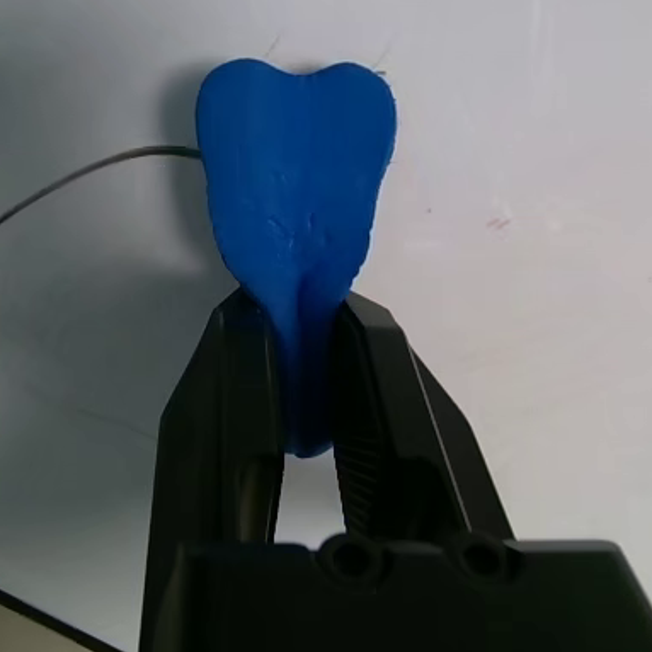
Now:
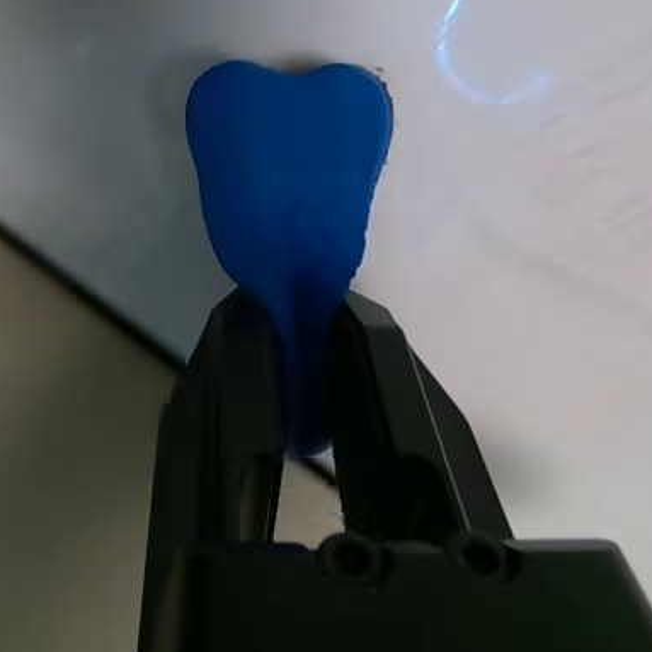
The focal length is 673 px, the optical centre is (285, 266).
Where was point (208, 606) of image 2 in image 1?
on the gripper
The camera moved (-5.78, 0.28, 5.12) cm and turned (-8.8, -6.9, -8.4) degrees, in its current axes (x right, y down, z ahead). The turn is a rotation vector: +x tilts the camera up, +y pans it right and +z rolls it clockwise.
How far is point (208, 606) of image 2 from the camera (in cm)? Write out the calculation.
Match in image 1: it moves with the camera, so can't triangulate
Depth by eye ≈ 6.1 cm
